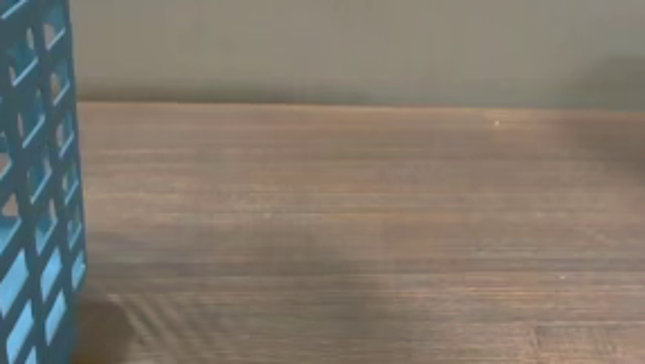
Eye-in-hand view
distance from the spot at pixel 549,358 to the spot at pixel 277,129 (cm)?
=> approx. 30.5 cm
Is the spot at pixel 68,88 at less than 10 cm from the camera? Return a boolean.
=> false
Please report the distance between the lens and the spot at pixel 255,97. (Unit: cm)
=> approx. 65.1 cm
